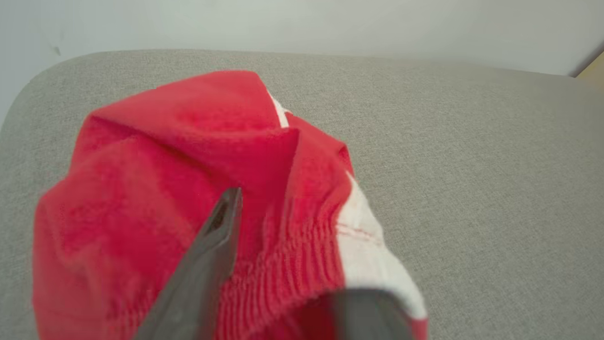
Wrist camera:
Q1. Checking: how far is the surface at <108, 19> from my camera right now?
A1. Roughly 33.9 cm.

Q2. Give me the range from the camera to the surface at <162, 15>.
A2. Roughly 35.4 cm.

Q3. How far does the camera sit from the surface at <300, 47>?
A3. Roughly 44.1 cm.

Q4. For the surface at <363, 3> and the surface at <566, 1>, whose distance to the camera is larger?
A4. The surface at <566, 1>.

Q5. Depth estimate for the surface at <402, 11>, please.
A5. Roughly 43.5 cm.

Q6. How much distance separates the camera from the surface at <3, 80>?
A6. Roughly 35.0 cm.

